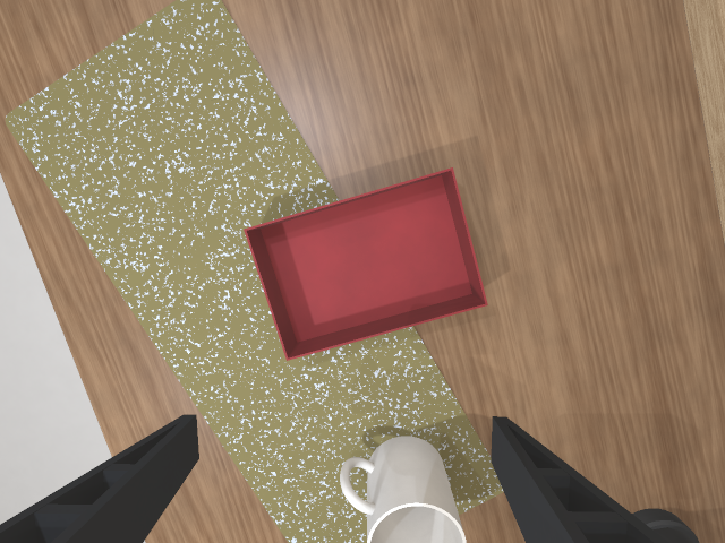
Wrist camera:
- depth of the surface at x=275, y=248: 444 mm
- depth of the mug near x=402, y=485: 390 mm
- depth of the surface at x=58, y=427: 1310 mm
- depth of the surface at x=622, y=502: 484 mm
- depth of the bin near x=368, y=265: 445 mm
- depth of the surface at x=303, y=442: 478 mm
